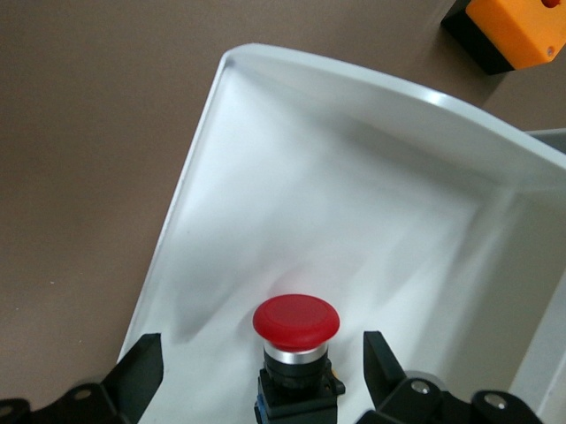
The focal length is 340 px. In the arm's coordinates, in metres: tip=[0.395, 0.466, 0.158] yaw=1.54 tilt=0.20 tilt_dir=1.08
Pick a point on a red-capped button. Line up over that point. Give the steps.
Red-capped button: at (296, 321)
Going straight down, the gripper lands at: (262, 337)
Offset right in the picture ≈ 0.014 m
Offset up in the picture ≈ 0.015 m
Picture right, in the arm's axes = (cos(yaw), sin(yaw)) = (cos(1.54), sin(1.54)) = (0.031, 1.000)
Picture up, in the arm's axes = (-sin(yaw), cos(yaw)) = (-1.000, 0.031)
Move = offset right × picture right + offset up × picture up = 0.014 × (0.031, 1.000) + 0.015 × (-1.000, 0.031) = (-0.015, 0.014) m
New position = tip + move = (0.395, 0.466) + (-0.015, 0.014) = (0.380, 0.480) m
Distance to move = √((-0.015)² + 0.014²) = 0.021 m
Lined up to begin with (within 0.02 m)? 0.021 ≥ 0.02, so no
